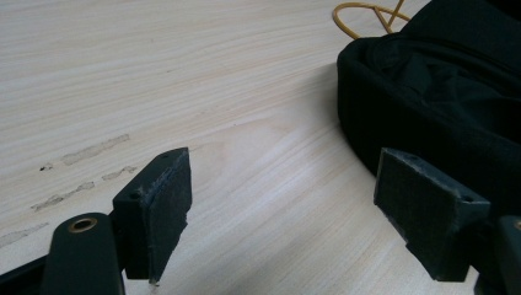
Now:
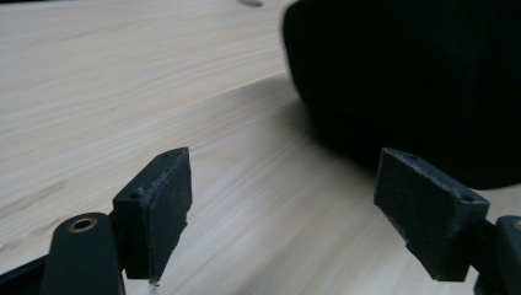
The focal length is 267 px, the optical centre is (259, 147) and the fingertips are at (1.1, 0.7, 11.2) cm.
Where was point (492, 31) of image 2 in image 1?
out of view
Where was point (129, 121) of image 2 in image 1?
[184, 84]
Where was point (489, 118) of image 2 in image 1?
out of view
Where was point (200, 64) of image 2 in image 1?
[249, 35]
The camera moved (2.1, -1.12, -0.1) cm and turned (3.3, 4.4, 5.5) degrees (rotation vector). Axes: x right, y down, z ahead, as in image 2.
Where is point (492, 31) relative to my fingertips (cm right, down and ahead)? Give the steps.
Same point in image 1: out of view, so can't triangulate
Depth by eye ≈ 13.6 cm
Right of the camera = (x - centre x) × depth / focal length = (492 - 259) × 13.6 / 267 = 11.9 cm
Down from the camera = (y - centre y) × depth / focal length = (31 - 147) × 13.6 / 267 = -5.9 cm
From the fingertips = (right, down, depth) - fingertips = (11.9, -5.9, 13.6) - (1.1, 0.7, 11.2) = (10.8, -6.6, 2.4) cm
Between the fingers? no
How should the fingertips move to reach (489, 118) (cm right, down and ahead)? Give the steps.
Same point in image 1: out of view, so can't triangulate
Depth by eye ≈ 15.3 cm
Right of the camera ≈ 13.4 cm
Down from the camera ≈ -1.7 cm
From the fingertips = (right, down, depth) - fingertips = (13.4, -1.7, 15.3) - (1.1, 0.7, 11.2) = (12.3, -2.4, 4.1) cm
Between the fingers? no
